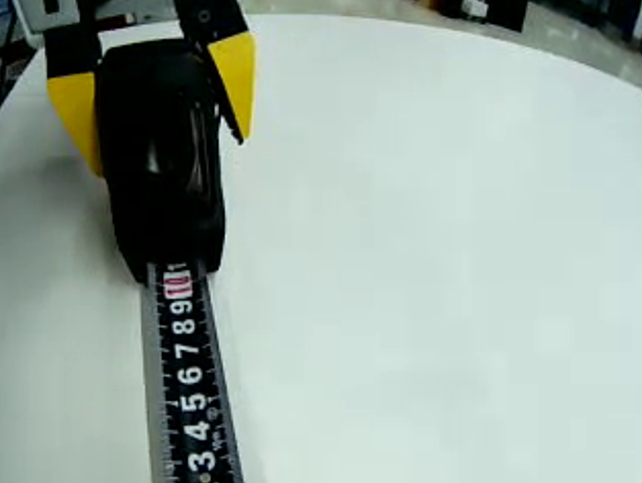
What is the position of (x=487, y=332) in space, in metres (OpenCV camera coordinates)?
(0.077, 0.038, 0.183)

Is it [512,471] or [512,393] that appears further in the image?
[512,393]

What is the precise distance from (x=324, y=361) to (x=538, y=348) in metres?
0.105

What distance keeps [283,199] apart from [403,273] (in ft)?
0.239

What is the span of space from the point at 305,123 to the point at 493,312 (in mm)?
172

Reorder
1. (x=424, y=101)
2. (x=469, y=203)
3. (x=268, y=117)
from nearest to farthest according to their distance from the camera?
(x=469, y=203)
(x=268, y=117)
(x=424, y=101)

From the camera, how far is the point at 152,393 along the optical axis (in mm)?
138

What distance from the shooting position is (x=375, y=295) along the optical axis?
0.188 m

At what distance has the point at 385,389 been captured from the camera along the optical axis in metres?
0.155

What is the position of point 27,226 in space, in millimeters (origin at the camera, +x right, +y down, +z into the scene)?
(-151, -12, 189)

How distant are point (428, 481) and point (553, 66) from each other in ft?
2.198

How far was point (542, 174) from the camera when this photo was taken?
0.983 feet

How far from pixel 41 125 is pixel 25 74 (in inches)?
5.76

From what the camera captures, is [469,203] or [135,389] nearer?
[135,389]

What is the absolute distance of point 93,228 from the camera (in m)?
0.193

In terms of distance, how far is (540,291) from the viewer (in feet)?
0.684

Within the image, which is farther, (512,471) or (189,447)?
(512,471)

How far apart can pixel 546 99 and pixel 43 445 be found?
544mm

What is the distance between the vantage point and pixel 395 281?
0.641 ft

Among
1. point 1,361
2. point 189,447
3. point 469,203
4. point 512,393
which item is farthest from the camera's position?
point 469,203

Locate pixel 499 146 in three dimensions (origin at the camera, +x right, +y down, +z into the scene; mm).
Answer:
(143, -77, 316)

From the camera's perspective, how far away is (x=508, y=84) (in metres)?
0.438

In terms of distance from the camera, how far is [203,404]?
123 millimetres
